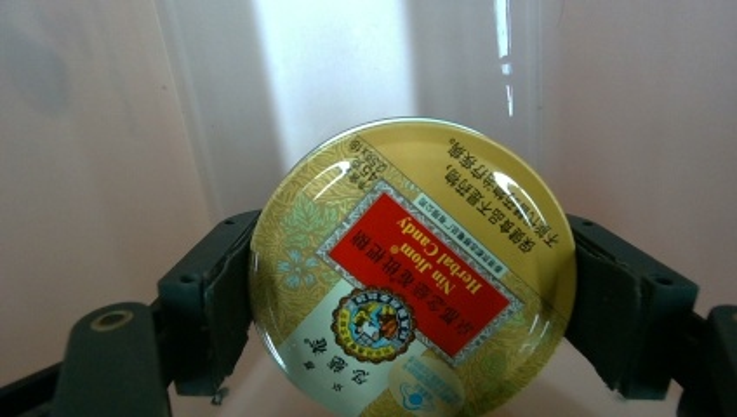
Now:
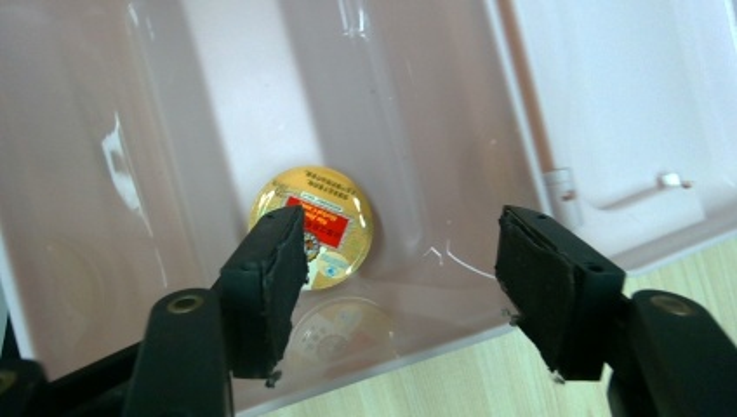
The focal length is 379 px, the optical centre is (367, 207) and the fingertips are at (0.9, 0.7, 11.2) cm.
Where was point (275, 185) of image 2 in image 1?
[356, 150]
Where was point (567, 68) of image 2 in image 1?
out of view
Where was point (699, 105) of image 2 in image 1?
out of view
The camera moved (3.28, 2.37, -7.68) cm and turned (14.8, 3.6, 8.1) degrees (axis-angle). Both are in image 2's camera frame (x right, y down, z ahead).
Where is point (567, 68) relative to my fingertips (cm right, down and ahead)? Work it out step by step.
Same point in image 1: out of view, so can't triangulate
Depth ≈ 16.0 cm
Right of the camera = (x - centre x) · depth / focal length = (567 - 367) · 16.0 / 379 = 8.4 cm
Down from the camera = (y - centre y) · depth / focal length = (68 - 207) · 16.0 / 379 = -5.9 cm
Offset = (right, down, depth) - fingertips = (8.4, -5.9, 16.0) - (0.9, 0.7, 11.2) = (7.5, -6.6, 4.8) cm
Between the fingers? no
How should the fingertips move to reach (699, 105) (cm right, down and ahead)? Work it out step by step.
Same point in image 1: out of view, so can't triangulate
Depth ≈ 18.3 cm
Right of the camera ≈ 16.2 cm
Down from the camera ≈ -5.0 cm
Offset = (right, down, depth) - fingertips = (16.2, -5.0, 18.3) - (0.9, 0.7, 11.2) = (15.3, -5.7, 7.1) cm
Between the fingers? no
